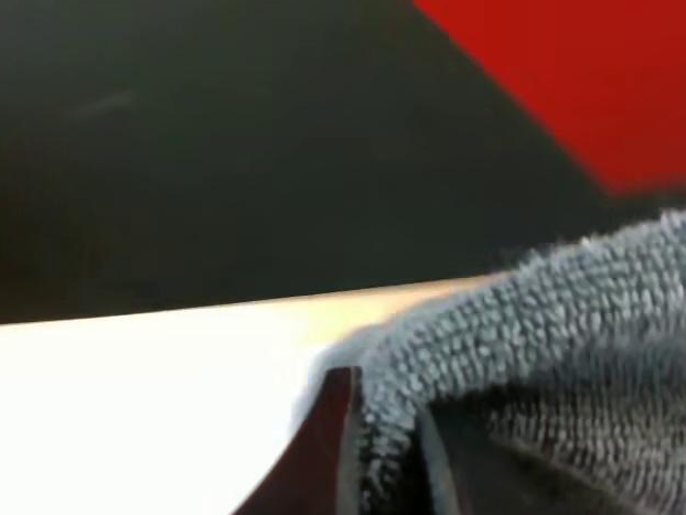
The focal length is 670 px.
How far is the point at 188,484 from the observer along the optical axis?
446 millimetres

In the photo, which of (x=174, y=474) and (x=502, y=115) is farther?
(x=502, y=115)

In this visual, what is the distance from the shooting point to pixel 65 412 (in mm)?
531

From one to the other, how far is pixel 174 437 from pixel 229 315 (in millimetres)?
96

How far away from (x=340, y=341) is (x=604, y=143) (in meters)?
0.30

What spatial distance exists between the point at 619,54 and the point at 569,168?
0.11 m

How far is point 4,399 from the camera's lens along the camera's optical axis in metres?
0.57

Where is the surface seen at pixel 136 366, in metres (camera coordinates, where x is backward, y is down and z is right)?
(-0.525, 0.085, -0.161)

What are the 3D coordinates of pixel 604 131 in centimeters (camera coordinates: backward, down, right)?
(-56.4, -10.5, 21.8)

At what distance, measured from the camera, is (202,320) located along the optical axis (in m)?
0.52

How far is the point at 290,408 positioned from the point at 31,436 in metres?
0.23

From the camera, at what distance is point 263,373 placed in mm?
467

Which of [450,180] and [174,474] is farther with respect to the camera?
[450,180]

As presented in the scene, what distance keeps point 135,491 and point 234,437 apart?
81 mm

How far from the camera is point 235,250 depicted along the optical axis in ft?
1.89

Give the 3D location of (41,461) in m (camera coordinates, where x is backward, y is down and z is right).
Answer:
(-0.514, 0.155, -0.229)

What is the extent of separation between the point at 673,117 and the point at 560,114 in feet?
0.28

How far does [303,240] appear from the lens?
1.841ft

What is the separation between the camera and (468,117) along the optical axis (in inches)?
22.92

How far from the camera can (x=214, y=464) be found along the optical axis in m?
0.45
